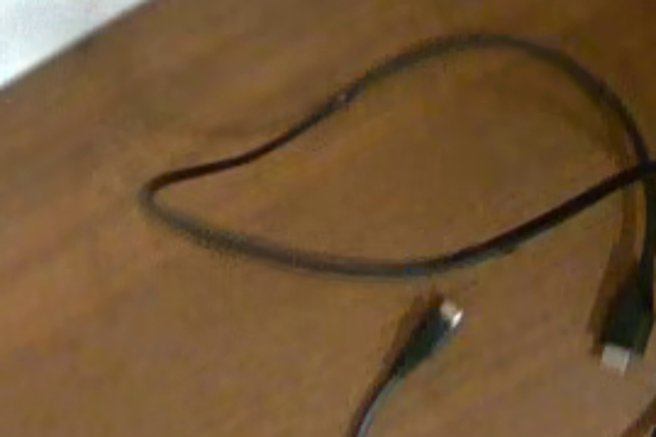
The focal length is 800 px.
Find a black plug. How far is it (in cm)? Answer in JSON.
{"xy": [632, 318], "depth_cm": 37.2}
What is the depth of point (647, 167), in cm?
39.0
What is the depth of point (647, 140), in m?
0.393
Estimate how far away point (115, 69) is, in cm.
46.7
